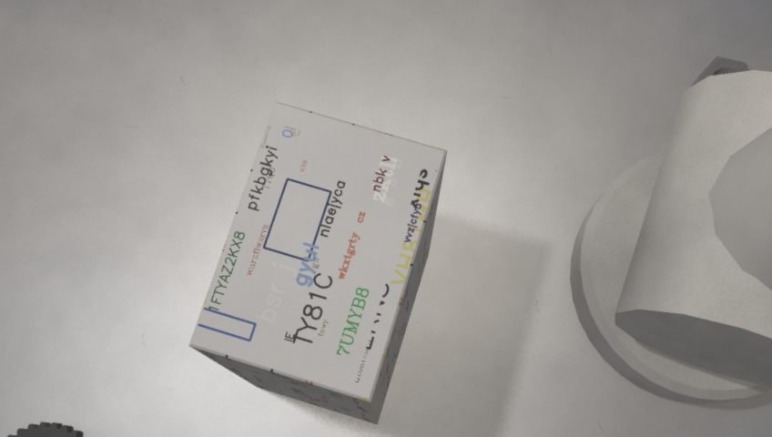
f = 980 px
(1) How far does the spot at pixel (x=452, y=191) sit from the box near (x=323, y=261) in inches? A rough figure will do. Answer in JSON.
Solution: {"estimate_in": 7}
(2) Estimate how far from the lens the box near (x=323, y=261) is. Report lengths in inches. A rough figure will do. Answer in JSON.
Solution: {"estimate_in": 12}
(3) Distance of the spot at pixel (x=218, y=266) from the lens in inches? A rough figure will do. Answer in JSON.
Solution: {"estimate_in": 12}
(4) Work out how far the spot at pixel (x=452, y=191) is from the camera's viewpoint. Report lengths in inches. A rough figure will do. Answer in JSON.
Solution: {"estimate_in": 20}
(5) What's the range from the camera to the spot at pixel (x=724, y=402) in inches? A rough figure will do. Answer in JSON.
Solution: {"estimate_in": 18}
(6) What is the distance between the camera and the spot at pixel (x=649, y=177) in inches? A rough figure will do. Answer in JSON.
Solution: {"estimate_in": 18}
(7) Find out if the spot at pixel (x=108, y=238) is farther than 40 inches from the camera
Answer in JSON.
Solution: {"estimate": false}
